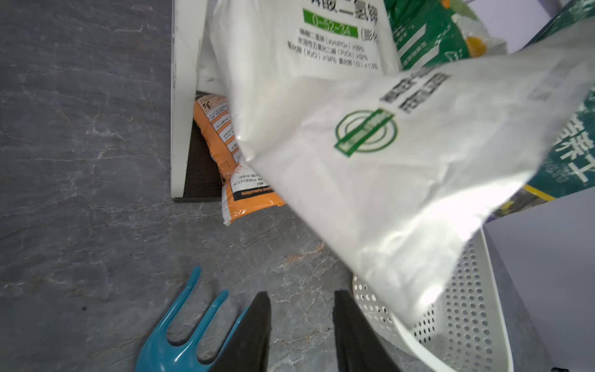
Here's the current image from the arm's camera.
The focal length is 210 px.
In three-dimensional space, how far apart are the white fertilizer bag seen at (306, 41) and the point at (445, 127) in cm? Answer in JSON.
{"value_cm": 10.1}

In this image, is the white fertilizer bag seen at (306, 41) over 7.2 centimetres away from the camera? Answer in JSON.
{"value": true}

I need to know: is the point at (445, 127) nearer the camera than the point at (300, 20) is? Answer in JSON.
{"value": true}

depth from camera for the point at (302, 265)
(in cm) Answer in JSON.
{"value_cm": 29.1}

What distance separates the point at (151, 331) from the camera in cm? Answer in JSON.
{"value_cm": 19.2}

Depth reading at the point at (439, 24) in cm? Answer in JSON.
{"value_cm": 18.7}

Is the point at (505, 228) less than 120 centimetres from the camera? Answer in JSON.
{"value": true}

